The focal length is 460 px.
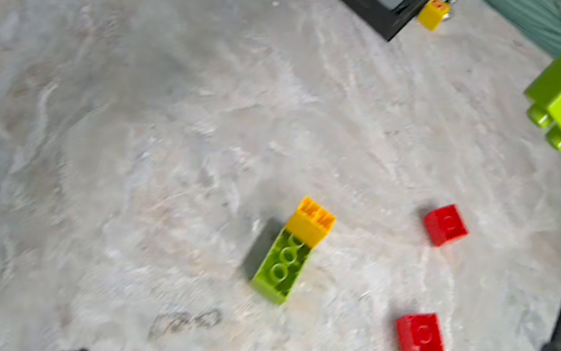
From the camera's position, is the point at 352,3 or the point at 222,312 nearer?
the point at 222,312

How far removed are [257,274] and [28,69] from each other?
0.273 m

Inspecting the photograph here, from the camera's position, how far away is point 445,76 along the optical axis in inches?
23.03

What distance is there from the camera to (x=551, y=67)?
0.568ft

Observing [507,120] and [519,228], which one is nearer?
[519,228]

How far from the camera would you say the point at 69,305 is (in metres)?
0.367

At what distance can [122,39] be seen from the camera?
0.472 m

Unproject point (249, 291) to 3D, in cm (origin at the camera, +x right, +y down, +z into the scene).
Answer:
(-2.4, 8.9, 40.6)

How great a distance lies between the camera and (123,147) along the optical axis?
426 mm

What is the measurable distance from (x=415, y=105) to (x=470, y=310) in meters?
0.223

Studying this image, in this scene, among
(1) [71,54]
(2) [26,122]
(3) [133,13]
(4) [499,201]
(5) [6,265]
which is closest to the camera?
(5) [6,265]

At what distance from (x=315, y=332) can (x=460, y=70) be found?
387 millimetres

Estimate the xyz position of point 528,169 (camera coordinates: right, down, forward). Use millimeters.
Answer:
(310, -8, 556)

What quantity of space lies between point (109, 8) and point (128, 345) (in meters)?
0.313

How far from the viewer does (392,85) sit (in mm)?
552

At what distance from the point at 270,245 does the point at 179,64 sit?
200mm

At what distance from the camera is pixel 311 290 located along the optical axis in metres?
0.421

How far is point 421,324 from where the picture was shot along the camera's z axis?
41.5 cm

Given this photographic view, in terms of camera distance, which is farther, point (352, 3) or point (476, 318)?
point (352, 3)

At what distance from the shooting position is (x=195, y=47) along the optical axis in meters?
0.492

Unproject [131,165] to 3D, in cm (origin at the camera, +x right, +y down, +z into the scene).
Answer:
(-13.1, -1.1, 42.1)

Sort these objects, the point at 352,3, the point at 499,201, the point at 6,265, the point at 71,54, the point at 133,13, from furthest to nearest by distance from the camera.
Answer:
1. the point at 352,3
2. the point at 499,201
3. the point at 133,13
4. the point at 71,54
5. the point at 6,265

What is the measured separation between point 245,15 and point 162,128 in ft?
0.575
